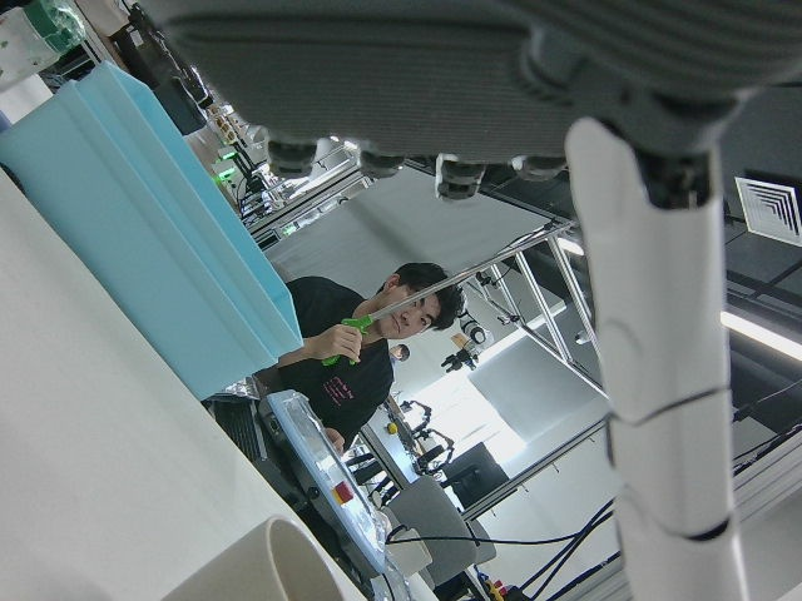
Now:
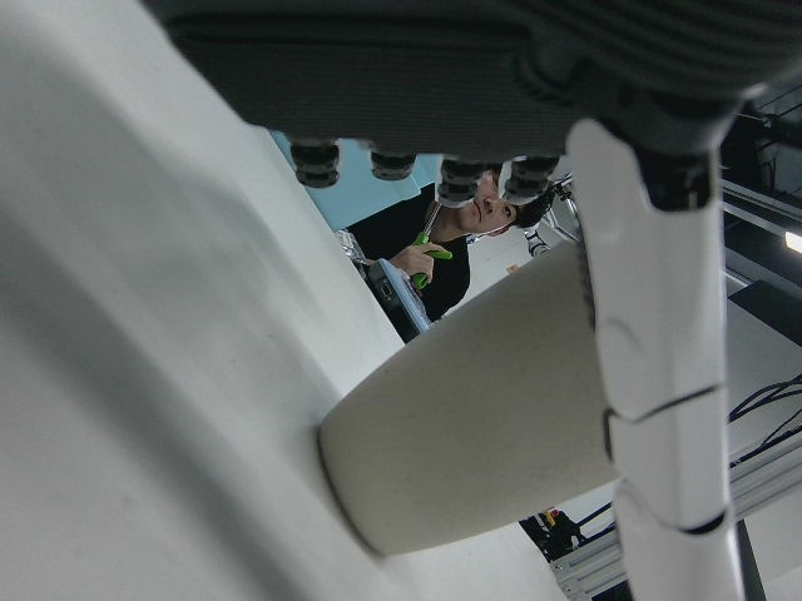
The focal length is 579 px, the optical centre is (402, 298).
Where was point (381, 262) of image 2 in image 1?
[269, 398]
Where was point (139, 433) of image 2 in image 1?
out of view
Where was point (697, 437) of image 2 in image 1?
moved
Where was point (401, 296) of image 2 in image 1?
[288, 432]
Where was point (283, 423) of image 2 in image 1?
out of view
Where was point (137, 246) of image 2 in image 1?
out of view
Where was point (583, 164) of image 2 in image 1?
on the gripper
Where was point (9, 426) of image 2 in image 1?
out of view
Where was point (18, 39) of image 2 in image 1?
out of view
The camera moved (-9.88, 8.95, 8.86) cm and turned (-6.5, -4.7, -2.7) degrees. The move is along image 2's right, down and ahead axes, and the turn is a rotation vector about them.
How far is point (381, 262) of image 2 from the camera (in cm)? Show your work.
Match in image 1: (269, 398)
Lens distortion: small
Without the rotation = (269, 398) rotated by (6.5, 4.7, 2.7) degrees = (317, 325)
Shift in x = 317 - 381 = -64 px
Pixels from centre = 317 - 402 = -85 px
Depth = (focal length * move right - pixels from centre * move ahead) / shift = (579 * (-9.88) - (-85) * 8.86) / (-64) = (-5720.52 - (-753.1)) / (-64) = -4967.42 / (-64) = 77.6 cm
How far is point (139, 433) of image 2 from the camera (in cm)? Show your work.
Match in image 1: out of view, so can't triangulate
Depth ≈ 10.8 cm
